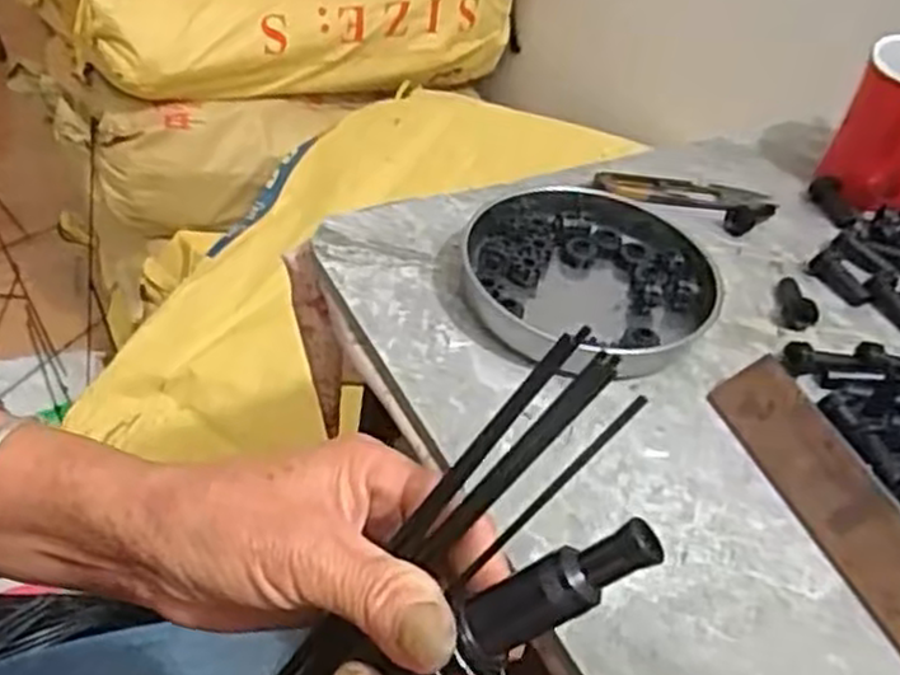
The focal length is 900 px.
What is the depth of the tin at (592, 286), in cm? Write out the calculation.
Endpoints: (461, 286), (721, 286)
Physical size ~ 14.6 cm
Apparent size = 721 - 461 = 260 px
Distance = focal length * physical size / apparent size = 900 * 14.6 / 260 = 50.5 cm
